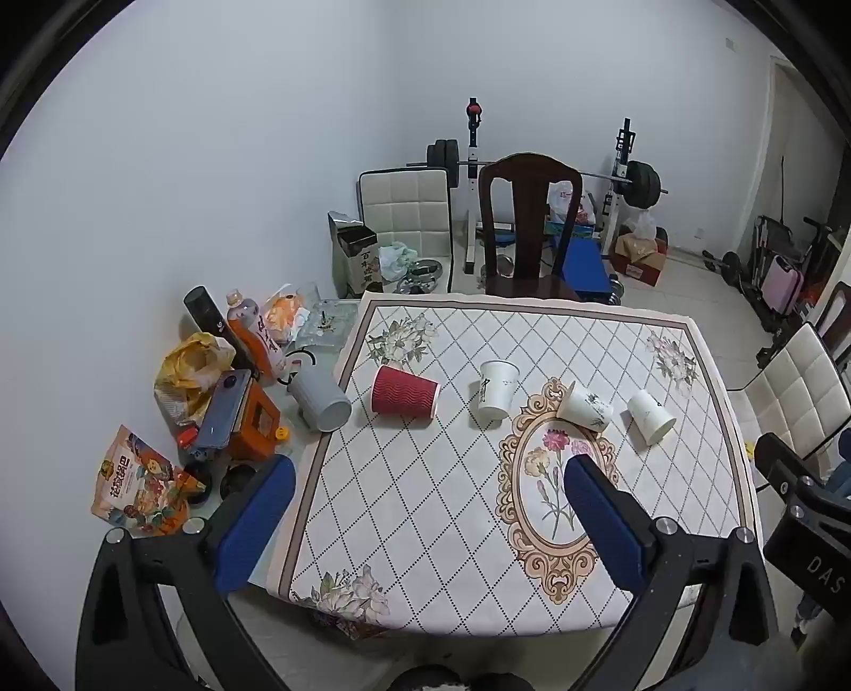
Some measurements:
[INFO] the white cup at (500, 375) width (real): 62 mm
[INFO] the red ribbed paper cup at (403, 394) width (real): 74 mm
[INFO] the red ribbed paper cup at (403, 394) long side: 111 mm
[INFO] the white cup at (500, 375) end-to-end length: 104 mm
